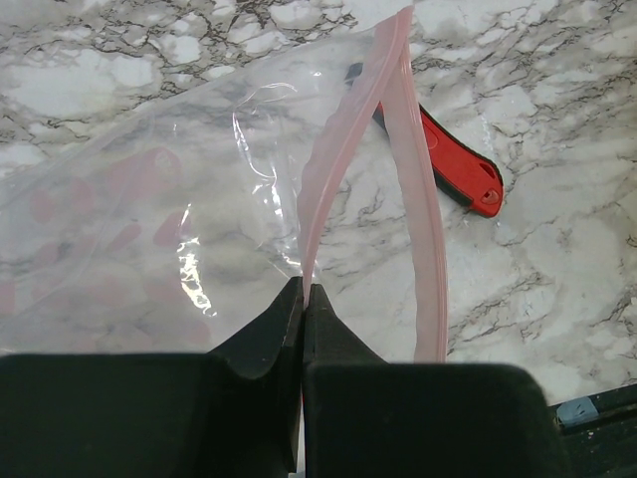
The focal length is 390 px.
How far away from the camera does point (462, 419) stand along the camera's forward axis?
30mm

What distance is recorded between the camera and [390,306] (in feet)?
1.057

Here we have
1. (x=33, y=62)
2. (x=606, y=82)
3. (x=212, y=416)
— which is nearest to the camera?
(x=212, y=416)

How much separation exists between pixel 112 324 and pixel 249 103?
20.8cm

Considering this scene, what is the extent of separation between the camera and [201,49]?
30.3 centimetres

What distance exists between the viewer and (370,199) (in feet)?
1.037

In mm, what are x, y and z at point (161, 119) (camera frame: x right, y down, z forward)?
(-125, -97, 305)

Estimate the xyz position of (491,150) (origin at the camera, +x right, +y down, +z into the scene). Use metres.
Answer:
(0.140, -0.076, 0.319)

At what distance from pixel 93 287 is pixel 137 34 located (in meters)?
0.202

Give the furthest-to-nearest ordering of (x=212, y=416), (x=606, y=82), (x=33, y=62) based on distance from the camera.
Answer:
(x=606, y=82) → (x=33, y=62) → (x=212, y=416)

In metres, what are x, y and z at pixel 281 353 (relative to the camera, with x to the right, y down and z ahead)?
(-0.008, 0.022, 0.079)

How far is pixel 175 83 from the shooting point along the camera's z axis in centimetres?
30.3

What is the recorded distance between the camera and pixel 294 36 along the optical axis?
1.003 ft

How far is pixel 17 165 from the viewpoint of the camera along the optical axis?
301 millimetres

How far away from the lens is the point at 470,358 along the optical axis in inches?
12.93

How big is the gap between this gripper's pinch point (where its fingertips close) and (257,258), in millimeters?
171

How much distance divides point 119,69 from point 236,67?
90 millimetres

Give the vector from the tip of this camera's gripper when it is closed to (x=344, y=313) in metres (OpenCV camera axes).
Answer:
(0.026, 0.038, 0.171)

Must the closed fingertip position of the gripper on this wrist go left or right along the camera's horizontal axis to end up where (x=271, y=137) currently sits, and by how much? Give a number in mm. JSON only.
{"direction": "left", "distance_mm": 33}

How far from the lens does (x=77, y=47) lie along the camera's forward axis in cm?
29.8

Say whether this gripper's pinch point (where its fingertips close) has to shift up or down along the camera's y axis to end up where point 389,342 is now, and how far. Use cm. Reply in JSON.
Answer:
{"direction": "down", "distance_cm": 6.3}

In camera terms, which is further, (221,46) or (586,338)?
(586,338)

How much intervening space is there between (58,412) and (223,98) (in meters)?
0.309

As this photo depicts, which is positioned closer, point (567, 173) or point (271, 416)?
point (271, 416)

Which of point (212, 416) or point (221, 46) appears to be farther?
point (221, 46)

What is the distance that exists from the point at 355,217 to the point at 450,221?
0.258 ft

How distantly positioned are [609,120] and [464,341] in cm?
22.0
